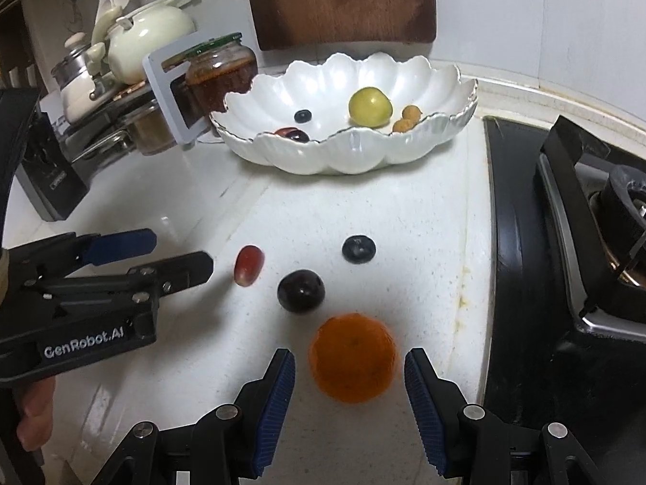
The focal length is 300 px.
The dark berry @ column 301, row 290 — how wide is it in reality in centimeters? Roughly is fine.

3

Distance, the dark berry @ column 301, row 290 to the stove @ column 576, row 299 in centimeters? Roughly is fine.

17

distance from camera to the dark berry @ column 301, row 290 in centimeters? Roughly is fine.

17

